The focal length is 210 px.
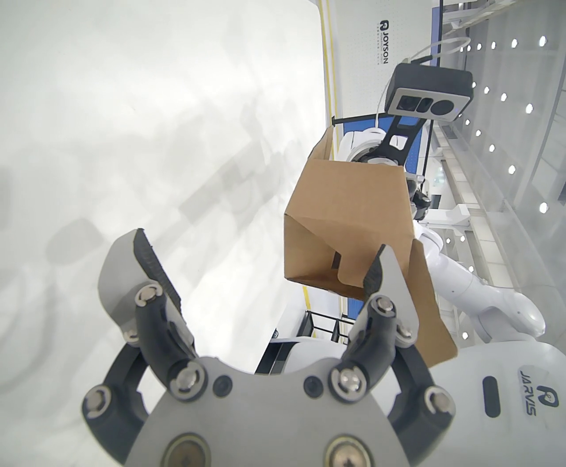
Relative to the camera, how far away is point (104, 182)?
0.15m

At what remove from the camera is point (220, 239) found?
27.2 centimetres

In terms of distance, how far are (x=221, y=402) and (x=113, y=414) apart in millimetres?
33

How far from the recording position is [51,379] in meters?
0.12

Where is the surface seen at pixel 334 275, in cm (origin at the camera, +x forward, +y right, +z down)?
(18.4, 5.6, 3.3)

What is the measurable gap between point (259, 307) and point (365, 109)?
9.846ft

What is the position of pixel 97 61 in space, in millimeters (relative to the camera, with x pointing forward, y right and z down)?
(131, -117, -120)

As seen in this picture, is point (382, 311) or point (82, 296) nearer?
point (382, 311)

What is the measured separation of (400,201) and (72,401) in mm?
269

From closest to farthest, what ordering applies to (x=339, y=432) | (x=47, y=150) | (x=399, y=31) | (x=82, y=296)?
(x=339, y=432) → (x=47, y=150) → (x=82, y=296) → (x=399, y=31)

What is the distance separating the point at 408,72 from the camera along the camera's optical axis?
0.564ft

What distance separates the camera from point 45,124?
112 millimetres

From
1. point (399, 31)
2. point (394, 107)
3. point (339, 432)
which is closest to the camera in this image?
point (339, 432)

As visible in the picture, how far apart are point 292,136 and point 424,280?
386 mm

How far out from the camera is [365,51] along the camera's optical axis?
2.21m

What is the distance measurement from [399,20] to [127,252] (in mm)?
3162

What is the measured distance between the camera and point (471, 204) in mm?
4734

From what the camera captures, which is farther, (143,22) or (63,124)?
(143,22)

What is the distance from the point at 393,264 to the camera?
4.14 inches

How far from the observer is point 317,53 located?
1.601 feet

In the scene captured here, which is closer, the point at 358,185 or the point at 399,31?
the point at 358,185

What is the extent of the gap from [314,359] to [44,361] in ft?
1.87

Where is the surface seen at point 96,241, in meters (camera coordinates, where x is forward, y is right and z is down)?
(0.146, -0.124, 0.003)
